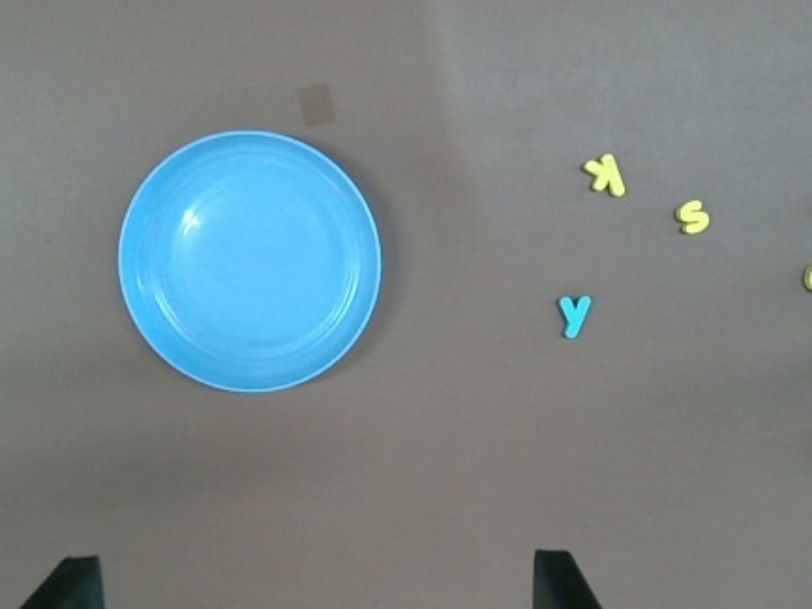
Along the tool's up/down axis, how far is the blue plate at (252,257) from the gripper's pointing line in centimeters? Roughly is fine.
Answer:
up by 5 centimetres
Quick one: depth of the blue plate at (252,257) in centimeters? Roughly is fine.
Answer:
57 centimetres
need to line the fingers up with the blue plate at (252,257), which way, left or right?
Answer:
left
